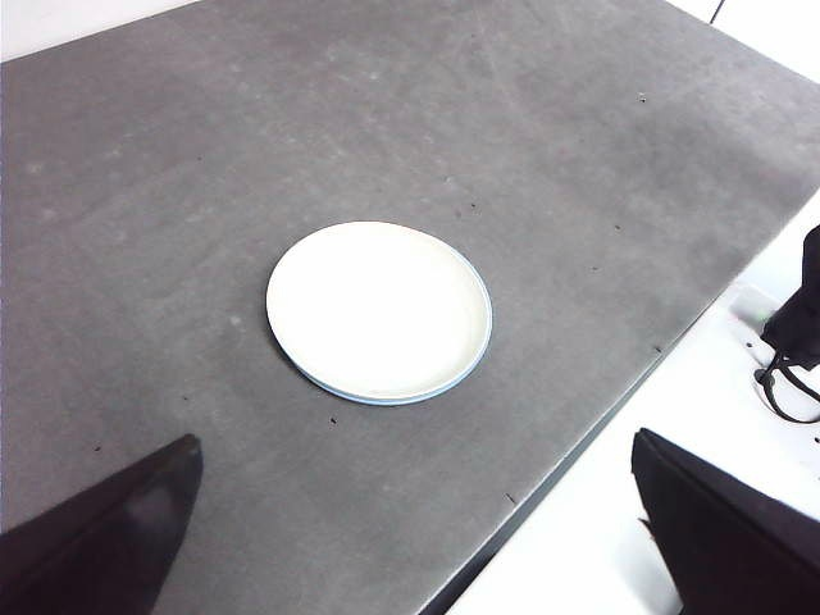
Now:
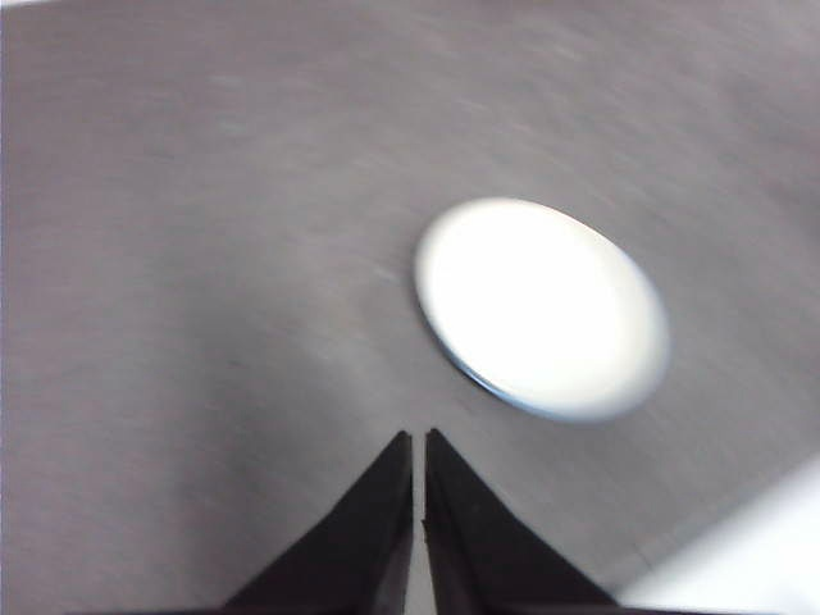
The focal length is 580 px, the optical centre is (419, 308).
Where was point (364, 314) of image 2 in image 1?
[222, 363]
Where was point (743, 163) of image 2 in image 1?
[545, 145]
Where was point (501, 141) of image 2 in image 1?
[326, 170]
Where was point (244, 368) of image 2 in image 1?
[107, 447]
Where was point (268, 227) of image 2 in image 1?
[107, 303]
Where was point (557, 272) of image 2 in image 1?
[399, 279]
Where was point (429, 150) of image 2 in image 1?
[258, 193]
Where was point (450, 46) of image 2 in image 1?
[260, 91]
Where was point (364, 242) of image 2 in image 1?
[209, 295]
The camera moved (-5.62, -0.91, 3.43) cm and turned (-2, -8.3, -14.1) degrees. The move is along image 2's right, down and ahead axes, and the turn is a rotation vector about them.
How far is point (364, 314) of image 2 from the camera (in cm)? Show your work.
In image 1: (222, 363)
Lens distortion: small
Without the rotation = (222, 363) rotated by (2, 8.3, 14.1) degrees = (307, 303)
Disparity in x = 307 - 364 = -57 px
Pixels from centre = 307 - 419 = -112 px
Depth = (focal length · move right - pixels from centre · move ahead) / disparity = (580 · (-5.62) - (-112) · 3.43) / (-57) = (-3259.6 - (-384.16)) / (-57) = -2875.44 / (-57) = 50.4 cm
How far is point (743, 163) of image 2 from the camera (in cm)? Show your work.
In image 1: (545, 145)
Lens distortion: small
Without the rotation = (545, 145) rotated by (2, 8.3, 14.1) degrees = (679, 163)
Disparity in x = 679 - 743 = -64 px
Pixels from centre = 679 - 419 = 260 px
Depth = (focal length · move right - pixels from centre · move ahead) / disparity = (580 · (-5.62) - 260 · 3.43) / (-64) = (-3259.6 - 891.8) / (-64) = -4151.4 / (-64) = 64.9 cm
